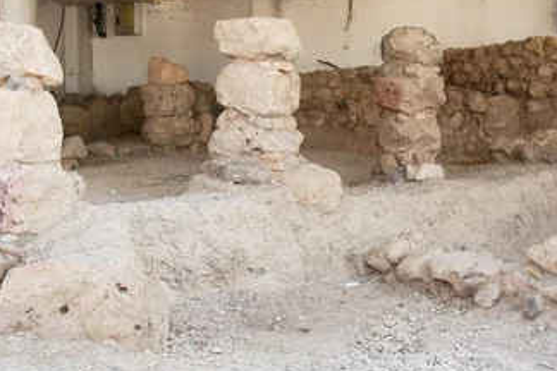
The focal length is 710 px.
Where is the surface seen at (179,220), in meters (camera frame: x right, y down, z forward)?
(-0.75, 0.26, 5.34)

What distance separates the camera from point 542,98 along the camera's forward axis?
1100 cm

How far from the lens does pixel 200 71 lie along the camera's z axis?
44.7 feet

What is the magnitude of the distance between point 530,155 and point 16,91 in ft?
22.0

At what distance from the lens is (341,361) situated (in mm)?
4366

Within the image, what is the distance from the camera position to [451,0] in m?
12.6

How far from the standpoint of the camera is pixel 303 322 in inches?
201

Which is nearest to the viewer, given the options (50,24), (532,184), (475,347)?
(475,347)

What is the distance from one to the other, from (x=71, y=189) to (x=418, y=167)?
13.1 feet

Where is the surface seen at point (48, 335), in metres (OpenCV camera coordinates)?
(-1.38, 0.90, 4.26)

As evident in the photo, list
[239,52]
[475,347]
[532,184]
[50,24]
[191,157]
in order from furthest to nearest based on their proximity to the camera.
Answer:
[50,24], [191,157], [532,184], [239,52], [475,347]

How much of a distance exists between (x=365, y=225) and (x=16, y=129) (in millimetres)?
3182

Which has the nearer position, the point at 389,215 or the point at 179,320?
the point at 179,320

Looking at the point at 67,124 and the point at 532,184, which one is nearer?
the point at 532,184

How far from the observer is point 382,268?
5.94 metres

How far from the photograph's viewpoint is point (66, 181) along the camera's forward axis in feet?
16.5

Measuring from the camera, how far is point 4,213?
4682mm

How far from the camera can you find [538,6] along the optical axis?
1237 centimetres

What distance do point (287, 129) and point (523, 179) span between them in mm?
2870

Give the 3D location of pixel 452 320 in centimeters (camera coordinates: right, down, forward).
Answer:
(117, 90, 494)

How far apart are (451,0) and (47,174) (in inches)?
380

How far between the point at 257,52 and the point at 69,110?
6199 millimetres

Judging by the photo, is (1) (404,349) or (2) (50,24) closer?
(1) (404,349)
